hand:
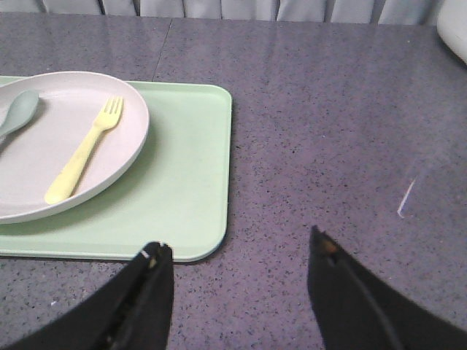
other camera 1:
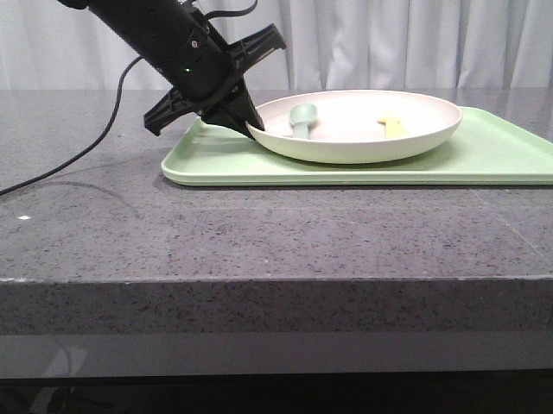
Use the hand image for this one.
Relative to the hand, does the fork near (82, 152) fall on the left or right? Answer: Left, as far as I can tell.
